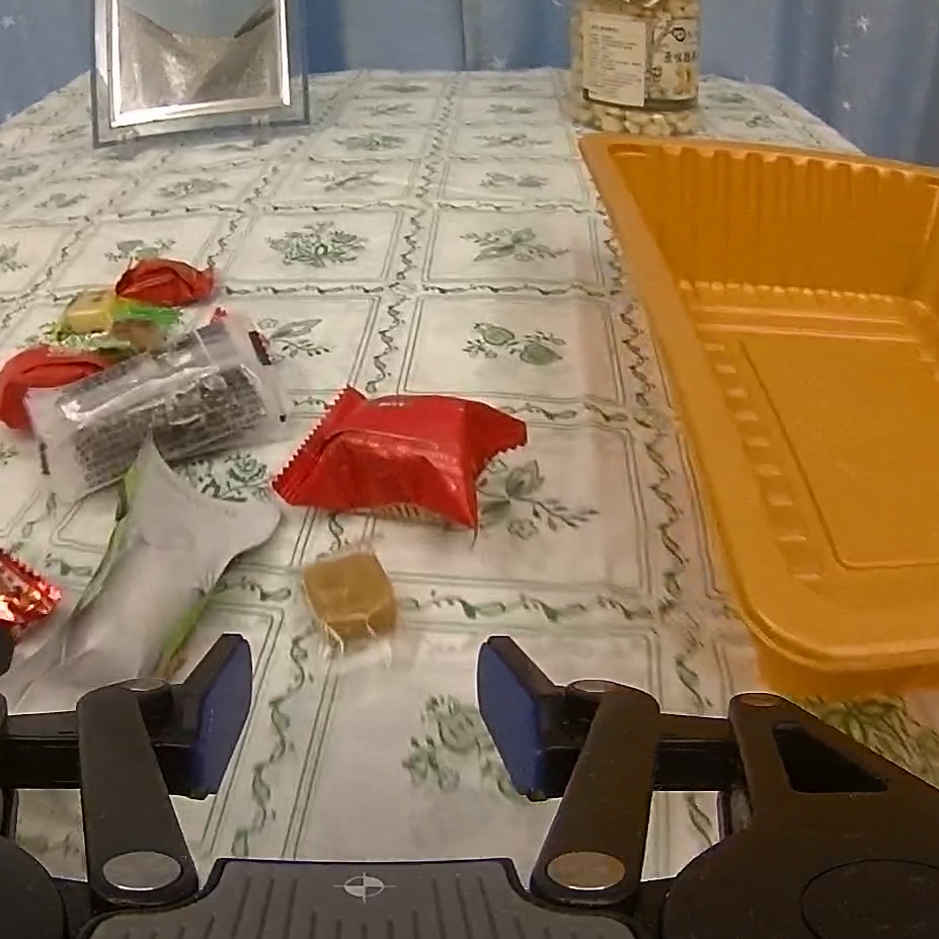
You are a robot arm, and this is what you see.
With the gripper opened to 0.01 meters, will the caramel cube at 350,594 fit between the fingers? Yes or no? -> No.
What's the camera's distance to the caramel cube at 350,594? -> ~19.3 centimeters.
